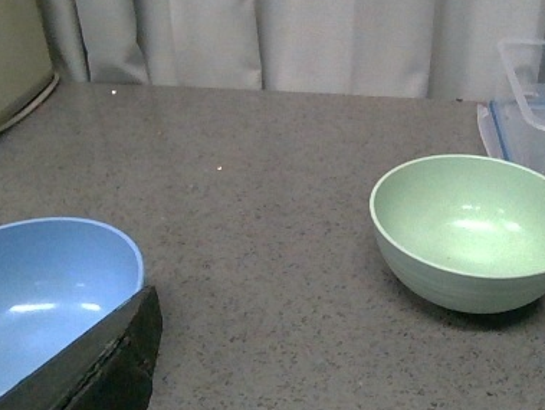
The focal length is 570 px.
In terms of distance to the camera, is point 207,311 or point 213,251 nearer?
point 207,311

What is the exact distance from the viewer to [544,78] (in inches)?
24.38

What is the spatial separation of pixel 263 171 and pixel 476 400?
0.29m

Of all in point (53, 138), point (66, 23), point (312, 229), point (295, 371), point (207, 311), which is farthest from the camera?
point (66, 23)

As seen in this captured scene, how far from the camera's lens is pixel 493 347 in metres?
0.34

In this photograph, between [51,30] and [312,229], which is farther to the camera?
[51,30]

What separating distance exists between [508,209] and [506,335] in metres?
0.10

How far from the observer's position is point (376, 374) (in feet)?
1.08

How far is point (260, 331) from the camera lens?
1.196ft

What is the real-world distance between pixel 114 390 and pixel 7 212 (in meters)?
0.46

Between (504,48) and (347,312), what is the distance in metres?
0.36

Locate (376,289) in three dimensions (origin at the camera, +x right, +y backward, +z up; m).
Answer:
(0.071, -0.387, -0.057)

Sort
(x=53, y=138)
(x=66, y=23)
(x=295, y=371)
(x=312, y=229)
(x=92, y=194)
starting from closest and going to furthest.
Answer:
(x=295, y=371) → (x=312, y=229) → (x=92, y=194) → (x=53, y=138) → (x=66, y=23)

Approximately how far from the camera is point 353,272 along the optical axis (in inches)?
15.85

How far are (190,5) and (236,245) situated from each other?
326mm

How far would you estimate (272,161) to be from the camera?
21.53 inches

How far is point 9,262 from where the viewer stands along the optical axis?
0.38 meters

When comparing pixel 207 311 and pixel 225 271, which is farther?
pixel 225 271

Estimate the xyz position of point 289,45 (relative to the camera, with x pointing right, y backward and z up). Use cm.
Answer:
(2.0, -65.0, 18.3)

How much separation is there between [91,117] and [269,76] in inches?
8.14

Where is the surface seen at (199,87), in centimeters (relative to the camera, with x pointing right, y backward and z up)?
(-8.9, -71.4, 14.6)

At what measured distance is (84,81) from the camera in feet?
2.45

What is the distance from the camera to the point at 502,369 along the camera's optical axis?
325mm
